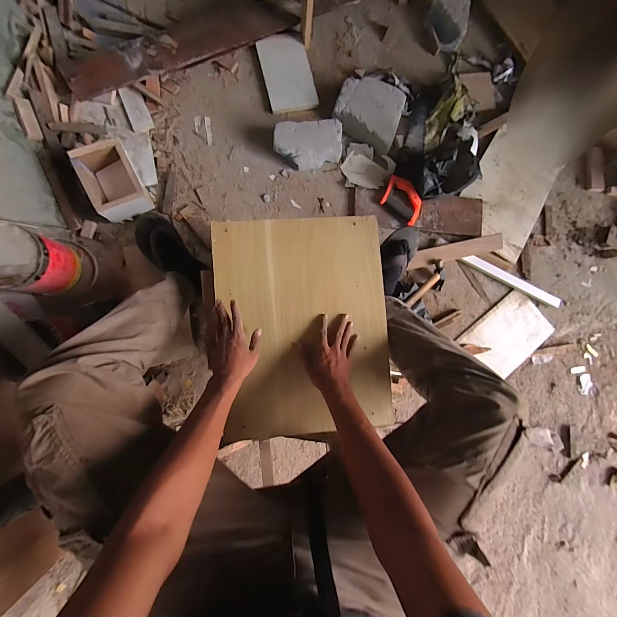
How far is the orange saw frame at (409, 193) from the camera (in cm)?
92.2
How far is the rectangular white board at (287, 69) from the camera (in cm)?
93.1
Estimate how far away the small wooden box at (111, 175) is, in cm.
81.3
